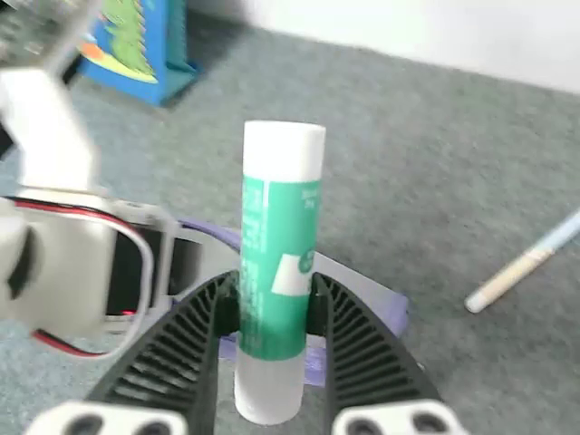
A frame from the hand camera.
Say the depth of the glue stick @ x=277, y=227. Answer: approximately 111 mm
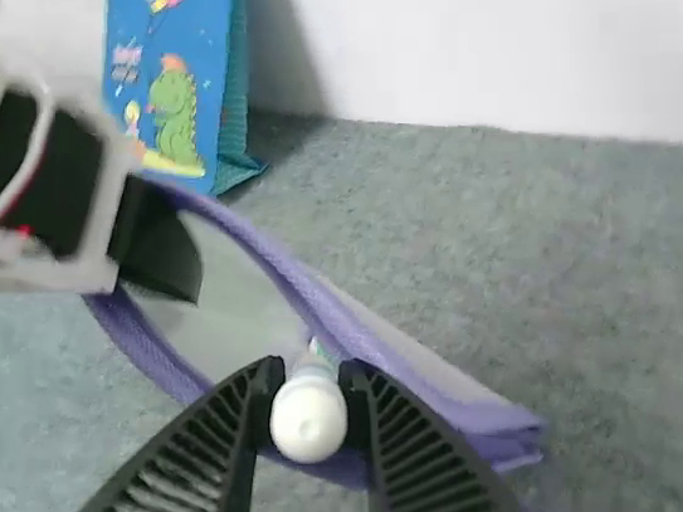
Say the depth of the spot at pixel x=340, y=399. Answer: approximately 112 mm
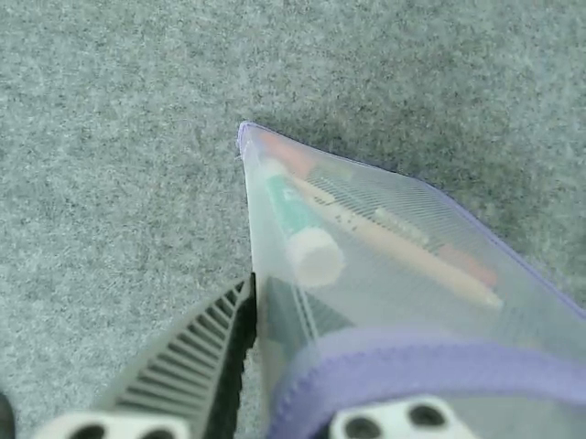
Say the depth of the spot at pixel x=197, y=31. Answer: approximately 271 mm
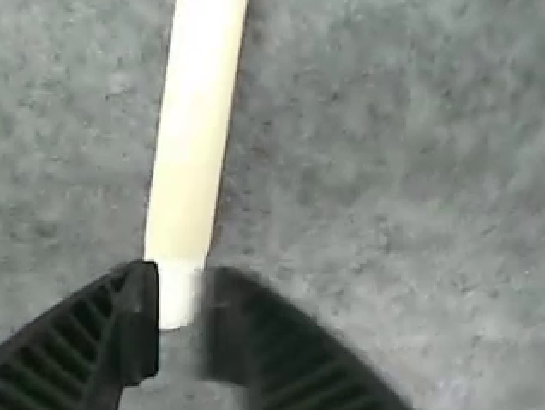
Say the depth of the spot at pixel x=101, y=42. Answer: approximately 148 mm
